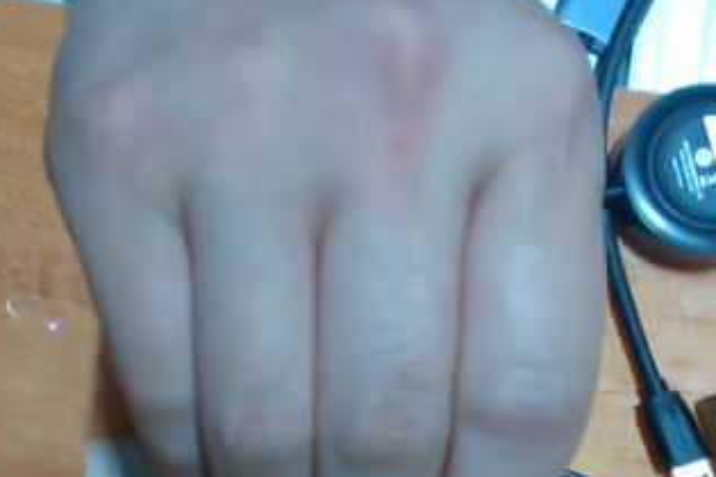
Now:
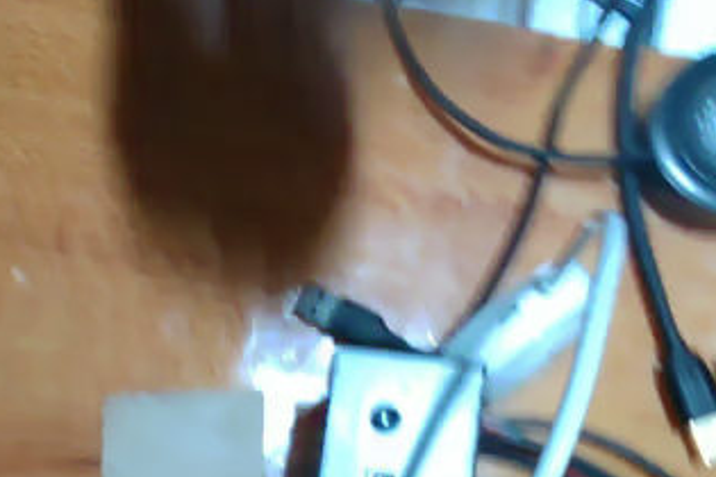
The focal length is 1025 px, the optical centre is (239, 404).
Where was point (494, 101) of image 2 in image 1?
hidden
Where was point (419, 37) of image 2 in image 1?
hidden
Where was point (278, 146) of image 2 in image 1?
hidden
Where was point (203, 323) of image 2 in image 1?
hidden
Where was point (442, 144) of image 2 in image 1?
hidden
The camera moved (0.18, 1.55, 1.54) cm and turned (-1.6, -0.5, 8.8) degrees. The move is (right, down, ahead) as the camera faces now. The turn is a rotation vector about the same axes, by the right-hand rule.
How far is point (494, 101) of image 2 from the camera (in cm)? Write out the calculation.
Same point in image 1: hidden, so can't triangulate
Depth ≈ 34.8 cm
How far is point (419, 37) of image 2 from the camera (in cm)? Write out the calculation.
Same point in image 1: hidden, so can't triangulate
Depth ≈ 35.2 cm
